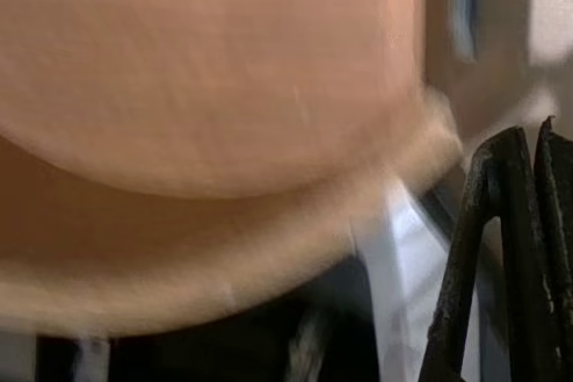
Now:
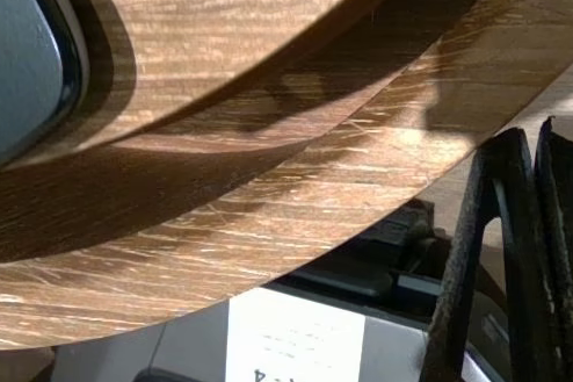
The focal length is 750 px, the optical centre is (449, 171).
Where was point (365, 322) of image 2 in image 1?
hidden
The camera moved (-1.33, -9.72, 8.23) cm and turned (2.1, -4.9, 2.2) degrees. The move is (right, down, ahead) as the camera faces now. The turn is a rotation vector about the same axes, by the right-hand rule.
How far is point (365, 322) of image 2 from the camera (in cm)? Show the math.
Match in image 1: hidden, so can't triangulate
Depth ≈ 55.9 cm
